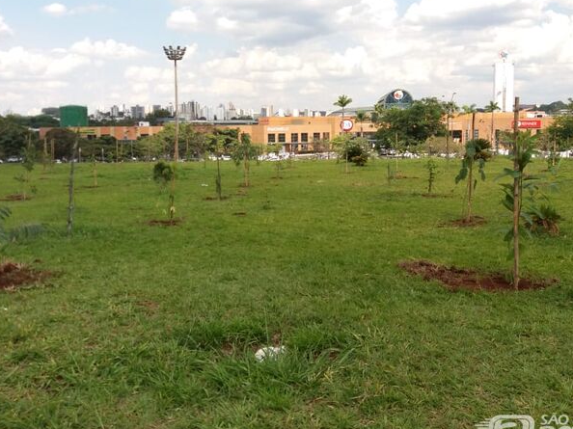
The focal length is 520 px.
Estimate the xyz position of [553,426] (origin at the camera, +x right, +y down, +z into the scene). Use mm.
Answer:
(1638, 1302, 3285)

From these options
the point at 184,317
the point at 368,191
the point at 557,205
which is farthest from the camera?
the point at 368,191

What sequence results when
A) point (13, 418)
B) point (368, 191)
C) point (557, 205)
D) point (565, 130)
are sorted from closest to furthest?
point (13, 418)
point (557, 205)
point (368, 191)
point (565, 130)

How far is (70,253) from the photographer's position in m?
8.08

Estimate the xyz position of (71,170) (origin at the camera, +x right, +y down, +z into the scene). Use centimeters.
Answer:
(-376, -78, 891)

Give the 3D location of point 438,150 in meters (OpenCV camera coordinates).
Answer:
(15.12, -6.37, 51.61)

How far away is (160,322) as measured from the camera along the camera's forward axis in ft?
16.3

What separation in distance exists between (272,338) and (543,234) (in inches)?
253

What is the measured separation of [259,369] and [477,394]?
1.53 m

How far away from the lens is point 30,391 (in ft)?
12.1

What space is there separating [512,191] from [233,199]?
1029 centimetres

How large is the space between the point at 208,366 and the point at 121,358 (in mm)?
751

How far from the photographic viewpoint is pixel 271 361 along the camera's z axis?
3991mm

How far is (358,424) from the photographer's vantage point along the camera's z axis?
3313 mm

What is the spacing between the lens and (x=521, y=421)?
132 inches

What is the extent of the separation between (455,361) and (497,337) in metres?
0.66

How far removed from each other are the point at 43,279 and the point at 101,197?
10581 millimetres

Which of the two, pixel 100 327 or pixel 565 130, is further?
pixel 565 130

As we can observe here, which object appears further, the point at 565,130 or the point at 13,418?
the point at 565,130

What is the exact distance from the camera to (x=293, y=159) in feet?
150

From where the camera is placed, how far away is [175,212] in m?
12.6

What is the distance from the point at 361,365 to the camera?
405 centimetres

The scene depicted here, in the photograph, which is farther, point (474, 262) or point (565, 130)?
point (565, 130)
